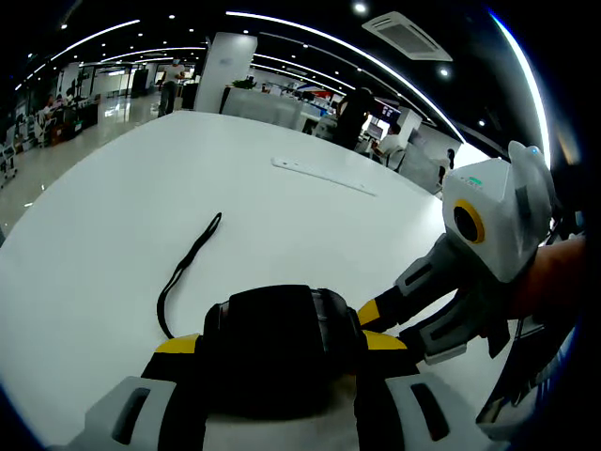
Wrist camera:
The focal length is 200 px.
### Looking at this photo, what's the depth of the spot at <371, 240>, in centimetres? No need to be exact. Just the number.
31

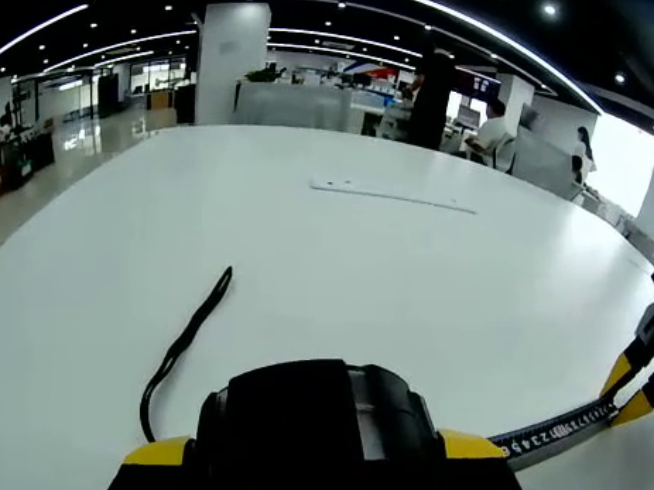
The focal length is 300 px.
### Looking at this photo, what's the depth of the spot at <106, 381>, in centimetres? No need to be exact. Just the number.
13

